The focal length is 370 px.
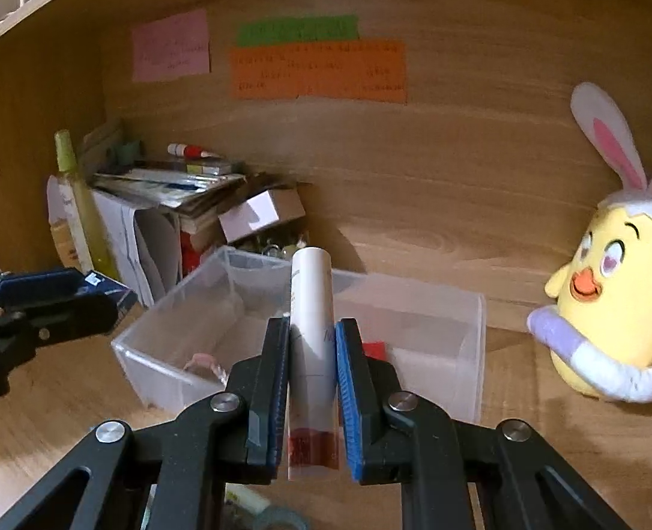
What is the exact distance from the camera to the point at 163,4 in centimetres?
33.2

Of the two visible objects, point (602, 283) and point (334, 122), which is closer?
point (602, 283)

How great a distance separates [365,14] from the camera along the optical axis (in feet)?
1.01

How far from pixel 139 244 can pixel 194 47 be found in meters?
0.26

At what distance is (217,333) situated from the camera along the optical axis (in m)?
0.36

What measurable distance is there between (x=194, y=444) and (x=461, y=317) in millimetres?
285

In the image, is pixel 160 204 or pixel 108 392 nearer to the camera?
pixel 108 392

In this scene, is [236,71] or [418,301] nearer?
[418,301]

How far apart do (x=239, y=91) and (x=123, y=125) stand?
0.23 metres

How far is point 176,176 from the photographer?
378 millimetres

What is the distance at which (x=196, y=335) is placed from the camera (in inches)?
13.30

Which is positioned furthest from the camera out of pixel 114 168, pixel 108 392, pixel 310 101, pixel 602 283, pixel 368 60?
pixel 114 168

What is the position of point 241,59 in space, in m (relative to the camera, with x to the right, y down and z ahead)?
(-0.098, -0.239, 0.379)

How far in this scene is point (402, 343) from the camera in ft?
1.14

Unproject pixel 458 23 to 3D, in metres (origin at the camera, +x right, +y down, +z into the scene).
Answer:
(0.129, -0.224, 0.280)

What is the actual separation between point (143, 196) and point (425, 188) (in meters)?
0.30

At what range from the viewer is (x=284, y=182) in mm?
408

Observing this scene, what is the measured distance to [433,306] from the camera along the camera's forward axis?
31.6 centimetres

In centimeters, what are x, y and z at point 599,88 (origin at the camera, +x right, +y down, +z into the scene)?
(25.1, -15.3, 24.0)

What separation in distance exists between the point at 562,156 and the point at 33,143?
652mm

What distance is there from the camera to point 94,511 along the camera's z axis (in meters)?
0.04

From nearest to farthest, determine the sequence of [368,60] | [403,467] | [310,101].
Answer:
[403,467]
[368,60]
[310,101]

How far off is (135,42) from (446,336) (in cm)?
54.6
